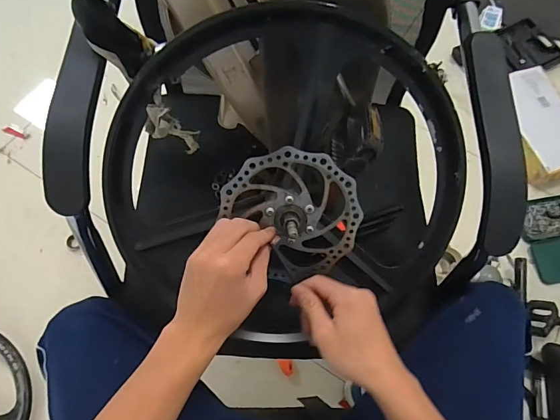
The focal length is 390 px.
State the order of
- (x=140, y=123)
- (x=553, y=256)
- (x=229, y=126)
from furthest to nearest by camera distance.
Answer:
1. (x=553, y=256)
2. (x=229, y=126)
3. (x=140, y=123)

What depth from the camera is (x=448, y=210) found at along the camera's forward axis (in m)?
0.471

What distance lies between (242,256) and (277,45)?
0.230 metres

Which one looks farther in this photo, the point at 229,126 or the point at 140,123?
the point at 229,126

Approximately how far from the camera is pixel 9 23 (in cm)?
133.6

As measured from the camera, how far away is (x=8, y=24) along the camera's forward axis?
1.333m

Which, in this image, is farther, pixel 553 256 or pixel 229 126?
pixel 553 256

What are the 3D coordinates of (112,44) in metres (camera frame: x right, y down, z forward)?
(-0.197, -0.194, 0.466)

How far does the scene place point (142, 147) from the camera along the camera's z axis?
660 mm

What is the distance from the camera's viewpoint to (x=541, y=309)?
39.19 inches

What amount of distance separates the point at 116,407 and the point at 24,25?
1.466 m

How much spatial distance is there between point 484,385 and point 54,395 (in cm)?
52.7

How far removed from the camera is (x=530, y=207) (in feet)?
3.769

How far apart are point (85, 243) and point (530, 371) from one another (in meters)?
1.074

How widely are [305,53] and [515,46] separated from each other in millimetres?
1313

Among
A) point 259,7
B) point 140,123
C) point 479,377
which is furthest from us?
point 479,377

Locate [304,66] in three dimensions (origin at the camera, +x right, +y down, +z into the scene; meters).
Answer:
(0.026, -0.147, 0.411)

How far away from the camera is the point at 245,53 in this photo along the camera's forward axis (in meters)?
0.470

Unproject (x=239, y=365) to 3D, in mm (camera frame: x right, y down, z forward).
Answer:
(-106, 403, 977)

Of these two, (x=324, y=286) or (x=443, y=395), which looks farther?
(x=443, y=395)

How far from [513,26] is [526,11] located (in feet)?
0.280

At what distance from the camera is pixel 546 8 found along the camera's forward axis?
1418 millimetres

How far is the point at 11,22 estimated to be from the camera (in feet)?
4.400
